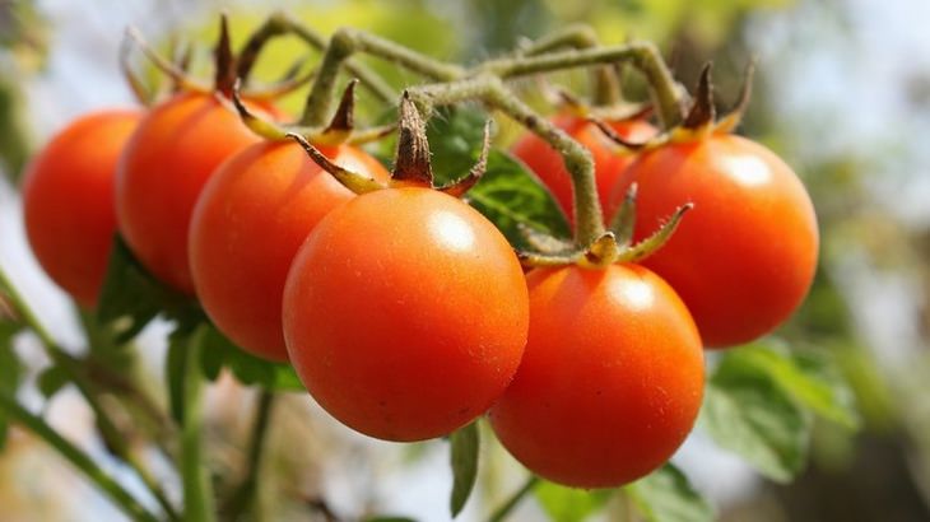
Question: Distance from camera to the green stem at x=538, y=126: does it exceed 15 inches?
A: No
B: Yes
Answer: A

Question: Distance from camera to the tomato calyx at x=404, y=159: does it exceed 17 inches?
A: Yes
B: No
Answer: B

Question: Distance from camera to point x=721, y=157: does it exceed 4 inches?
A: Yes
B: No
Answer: A

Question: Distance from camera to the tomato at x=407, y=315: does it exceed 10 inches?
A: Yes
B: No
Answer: B

